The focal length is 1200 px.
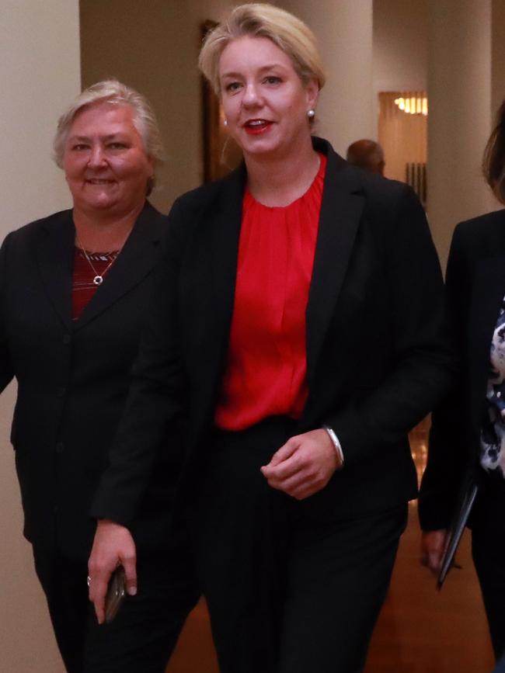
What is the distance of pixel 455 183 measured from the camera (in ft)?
39.1

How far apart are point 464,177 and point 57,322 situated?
9.47 metres

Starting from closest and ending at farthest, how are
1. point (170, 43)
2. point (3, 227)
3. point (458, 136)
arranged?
point (3, 227)
point (170, 43)
point (458, 136)

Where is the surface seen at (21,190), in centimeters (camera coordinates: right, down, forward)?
(-70, -44, 364)

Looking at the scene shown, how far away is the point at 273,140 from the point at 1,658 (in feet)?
6.94

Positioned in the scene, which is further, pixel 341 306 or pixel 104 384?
pixel 104 384

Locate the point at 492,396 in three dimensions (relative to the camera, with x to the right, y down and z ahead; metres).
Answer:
(0.49, 0.12, 2.45)

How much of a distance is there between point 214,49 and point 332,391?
0.71 meters

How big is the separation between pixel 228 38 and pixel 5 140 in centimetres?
144

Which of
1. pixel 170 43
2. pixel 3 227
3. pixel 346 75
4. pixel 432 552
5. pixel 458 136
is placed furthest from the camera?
pixel 458 136

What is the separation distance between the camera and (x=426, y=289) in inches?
89.6

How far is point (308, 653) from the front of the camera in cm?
222

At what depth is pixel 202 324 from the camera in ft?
7.63

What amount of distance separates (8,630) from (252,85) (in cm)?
213

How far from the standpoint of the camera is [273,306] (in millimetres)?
2250

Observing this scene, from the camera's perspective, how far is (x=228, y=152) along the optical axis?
2.68 m

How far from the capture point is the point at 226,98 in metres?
2.32

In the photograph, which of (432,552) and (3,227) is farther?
(3,227)

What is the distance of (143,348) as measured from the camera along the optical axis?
8.13ft

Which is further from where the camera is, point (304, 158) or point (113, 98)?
point (113, 98)

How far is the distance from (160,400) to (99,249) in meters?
0.70

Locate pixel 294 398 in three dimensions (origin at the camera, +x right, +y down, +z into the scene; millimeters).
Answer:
(80, 117, 2252)

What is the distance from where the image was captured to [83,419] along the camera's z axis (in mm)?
2885
